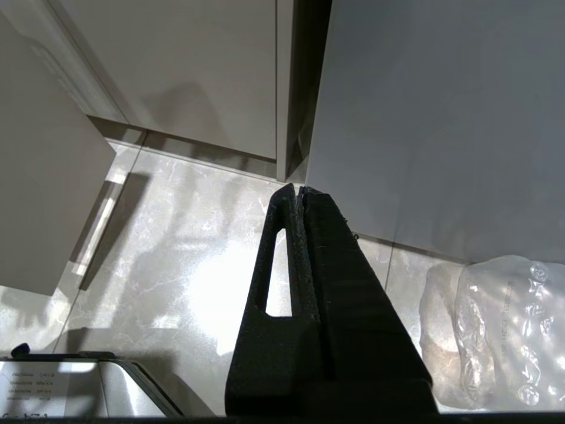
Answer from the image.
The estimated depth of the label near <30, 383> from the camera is 50.2 cm.
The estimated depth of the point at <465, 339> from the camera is 72.4 cm.
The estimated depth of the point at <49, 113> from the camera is 59.0 cm.
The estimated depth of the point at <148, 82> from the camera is 62.3 cm.
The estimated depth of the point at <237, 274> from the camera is 80.8 cm.
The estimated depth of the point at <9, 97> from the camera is 51.0 cm.
